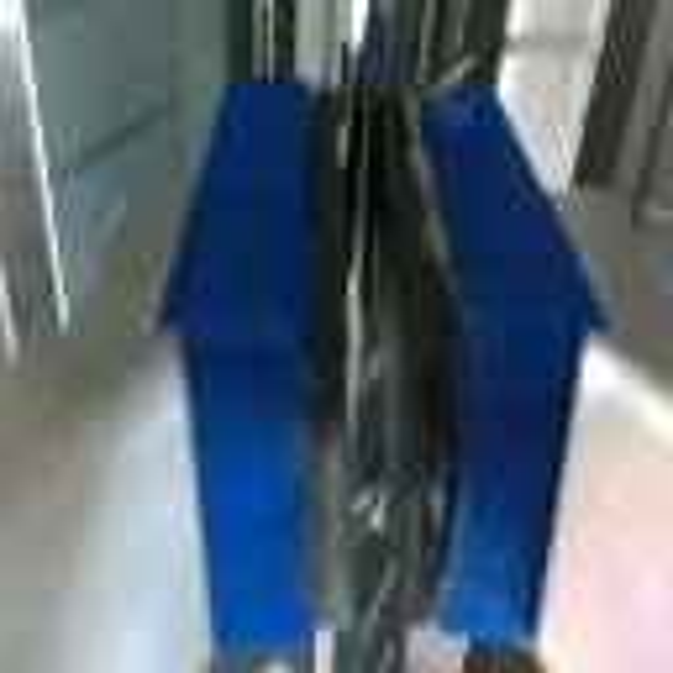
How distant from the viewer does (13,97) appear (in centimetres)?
11.5

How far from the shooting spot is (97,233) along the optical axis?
162mm

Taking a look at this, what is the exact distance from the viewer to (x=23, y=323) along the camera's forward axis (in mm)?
134

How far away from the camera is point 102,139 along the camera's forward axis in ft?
0.510

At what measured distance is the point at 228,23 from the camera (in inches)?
7.00

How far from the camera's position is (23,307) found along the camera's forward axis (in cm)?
13.3

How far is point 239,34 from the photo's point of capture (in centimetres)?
18.2

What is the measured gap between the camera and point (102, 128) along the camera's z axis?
15.5 centimetres

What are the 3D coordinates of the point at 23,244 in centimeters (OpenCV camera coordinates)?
(-6.1, -1.3, 12.8)

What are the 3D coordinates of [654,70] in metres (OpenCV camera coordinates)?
(0.126, -0.079, 0.261)

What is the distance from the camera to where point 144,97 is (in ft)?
0.529
